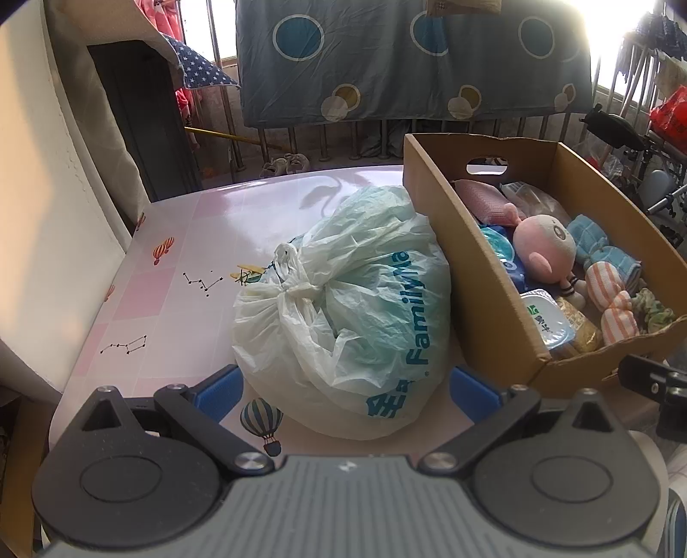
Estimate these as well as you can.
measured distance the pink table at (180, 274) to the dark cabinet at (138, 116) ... 18 inches
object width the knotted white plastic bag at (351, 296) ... 9 inches
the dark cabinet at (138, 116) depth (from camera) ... 22 inches
